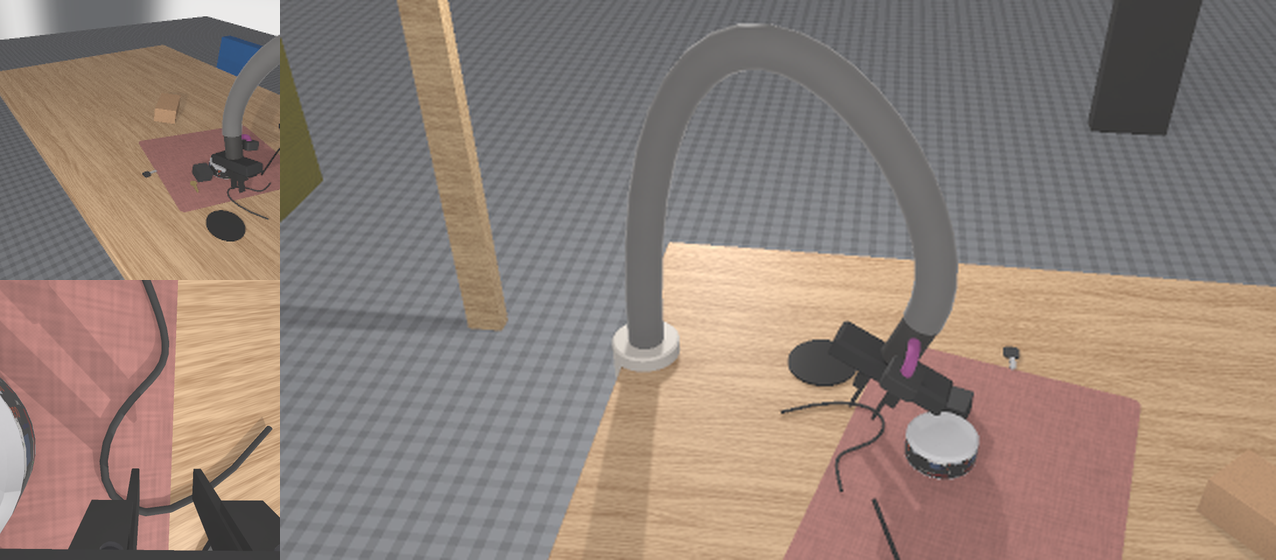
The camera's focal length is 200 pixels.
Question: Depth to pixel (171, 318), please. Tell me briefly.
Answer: Depth: 11.7 centimeters.

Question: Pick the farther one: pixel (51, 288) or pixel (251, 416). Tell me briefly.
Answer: Pixel (251, 416), I'd say.

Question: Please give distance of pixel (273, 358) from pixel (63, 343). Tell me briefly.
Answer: About 14.9 centimeters, straight-line.

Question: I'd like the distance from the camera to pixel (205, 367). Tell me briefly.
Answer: Maybe 12.9 centimeters.

